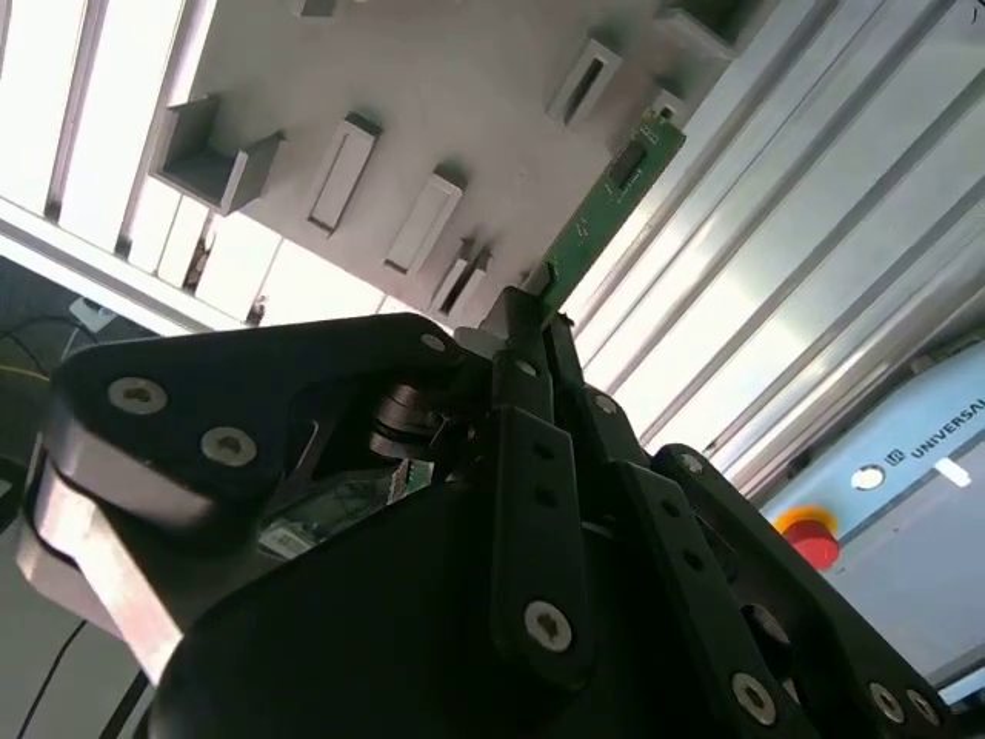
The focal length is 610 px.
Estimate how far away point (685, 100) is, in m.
0.27
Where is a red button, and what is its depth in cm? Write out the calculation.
Position in the image: (811, 539)
Endpoints: (795, 522), (834, 561)
Span in pixels = sqrt((834 - 795)**2 + (561 - 522)**2) = 55 px
Actual span ~ 2.9 cm
Depth = focal length * actual span / span in pixels = 610 * 2.9 / 55 = 32.2 cm
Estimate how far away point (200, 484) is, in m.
0.07
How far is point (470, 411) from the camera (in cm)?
11.9
